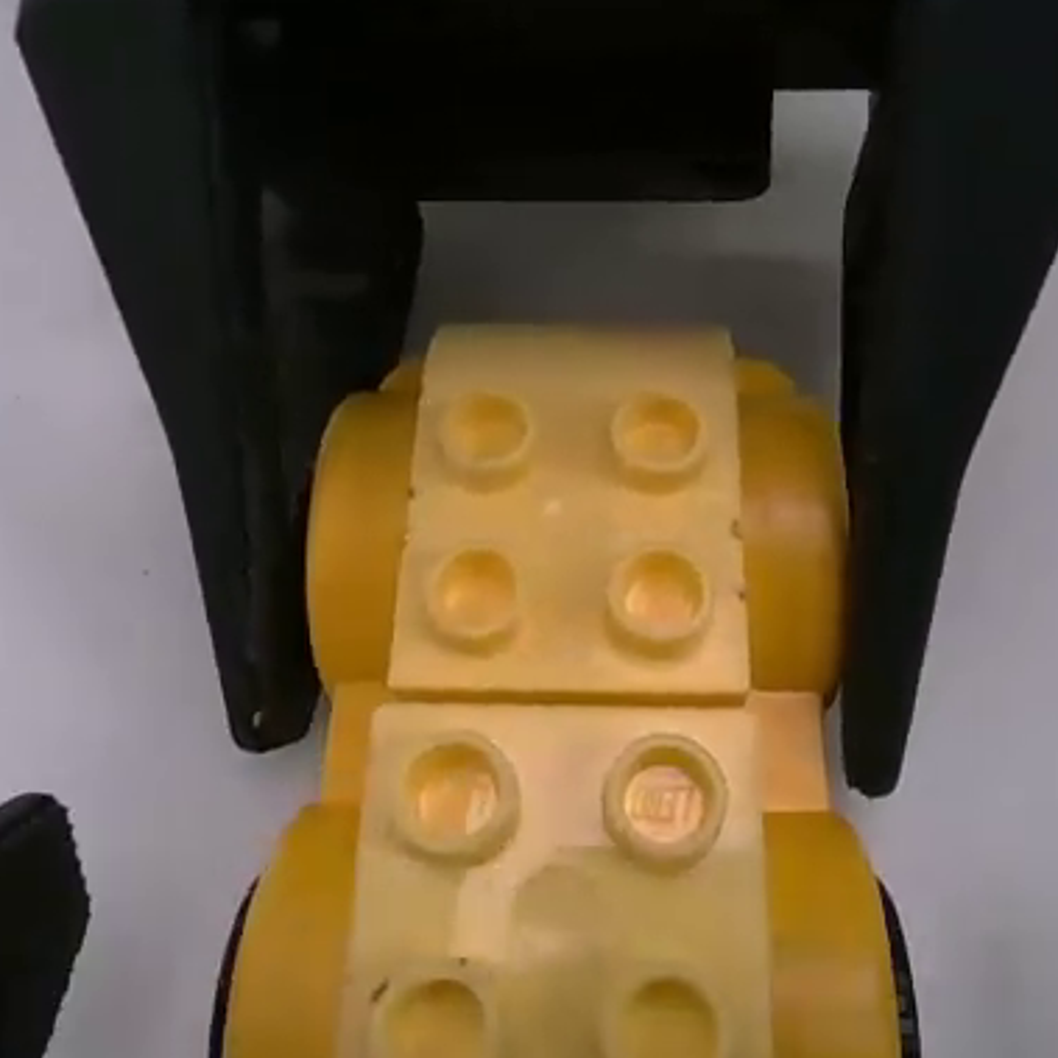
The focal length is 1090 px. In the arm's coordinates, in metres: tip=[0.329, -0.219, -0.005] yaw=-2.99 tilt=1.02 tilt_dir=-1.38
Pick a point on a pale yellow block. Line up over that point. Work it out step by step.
Pale yellow block: at (556, 947)
Spot straight below the gripper: (607, 849)
Offset right in the image: about -0.003 m
Offset up in the image: about -0.009 m
Image right, in the arm's axes = (cos(yaw), sin(yaw)) = (cos(-2.99), sin(-2.99)) = (-0.989, -0.151)
Image up, in the arm's axes = (-sin(yaw), cos(yaw)) = (0.151, -0.989)
Move = offset right * image right + offset up * image up = -0.003 * (-0.989, -0.151) + (-0.009) * (0.151, -0.989) = (0.002, 0.009) m
Goal = tip + move = (0.329, -0.219) + (0.002, 0.009) = (0.331, -0.210) m
Length of the move = sqrt(0.002^2 + 0.009^2) = 0.009 m
Lined up to begin with (within 0.02 m)? 0.009 < 0.02, so yes
